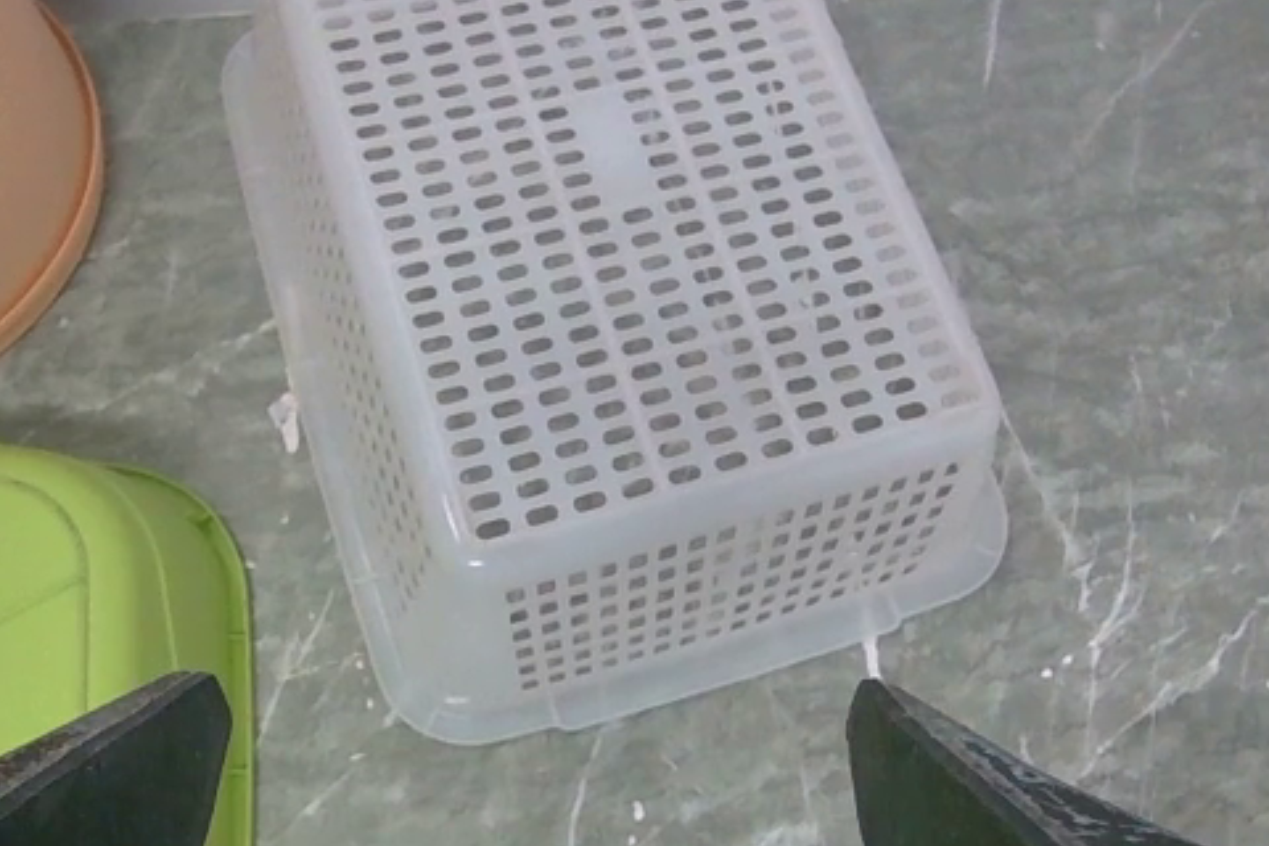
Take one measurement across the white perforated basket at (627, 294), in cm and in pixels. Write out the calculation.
Real size ≈ 25.7 cm
Opposite edges: (287, 366), (919, 213)
Apparent size = √((919 - 287)² + (366 - 213)²) = 650 px
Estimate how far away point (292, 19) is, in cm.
41.1
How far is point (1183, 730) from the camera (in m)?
0.451
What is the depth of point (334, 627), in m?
0.449
